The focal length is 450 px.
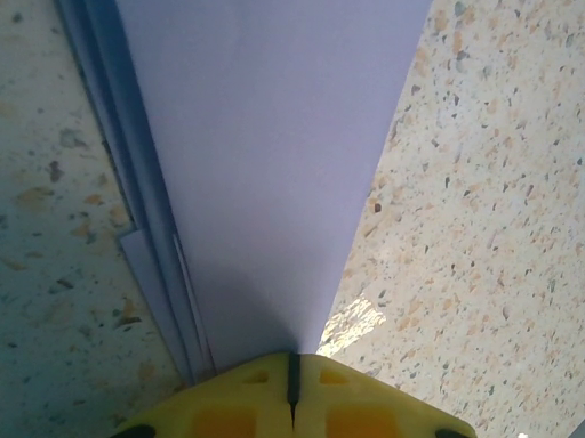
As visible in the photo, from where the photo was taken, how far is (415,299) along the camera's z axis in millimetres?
113

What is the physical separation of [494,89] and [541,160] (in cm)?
3.3

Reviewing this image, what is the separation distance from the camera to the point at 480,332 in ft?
0.444

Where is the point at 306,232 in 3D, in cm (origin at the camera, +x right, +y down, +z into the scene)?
(0.3, 0.3, 8.6)

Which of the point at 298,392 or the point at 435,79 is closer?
the point at 298,392

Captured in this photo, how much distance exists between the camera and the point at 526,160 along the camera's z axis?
0.399 feet

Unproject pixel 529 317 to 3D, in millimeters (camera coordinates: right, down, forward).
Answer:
(80, 34, 151)

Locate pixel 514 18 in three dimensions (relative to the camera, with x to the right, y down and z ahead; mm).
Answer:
(51, -46, 102)

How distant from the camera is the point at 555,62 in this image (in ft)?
0.380

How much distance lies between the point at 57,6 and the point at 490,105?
0.304 ft

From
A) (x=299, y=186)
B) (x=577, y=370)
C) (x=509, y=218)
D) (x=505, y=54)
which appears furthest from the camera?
(x=577, y=370)

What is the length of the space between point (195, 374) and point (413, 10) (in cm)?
8.1

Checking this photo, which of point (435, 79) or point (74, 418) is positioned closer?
point (74, 418)

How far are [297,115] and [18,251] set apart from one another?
0.157 feet

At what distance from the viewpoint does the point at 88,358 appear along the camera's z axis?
0.070 meters

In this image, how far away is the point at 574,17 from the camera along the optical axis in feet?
0.376

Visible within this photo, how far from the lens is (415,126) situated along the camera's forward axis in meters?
0.095

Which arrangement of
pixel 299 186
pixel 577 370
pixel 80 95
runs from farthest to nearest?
pixel 577 370, pixel 299 186, pixel 80 95

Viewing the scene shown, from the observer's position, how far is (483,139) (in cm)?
10.9

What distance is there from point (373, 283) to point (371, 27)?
54mm

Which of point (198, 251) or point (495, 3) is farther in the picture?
point (495, 3)

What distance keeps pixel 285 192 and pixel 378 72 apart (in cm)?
3.0

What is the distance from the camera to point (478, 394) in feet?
0.482
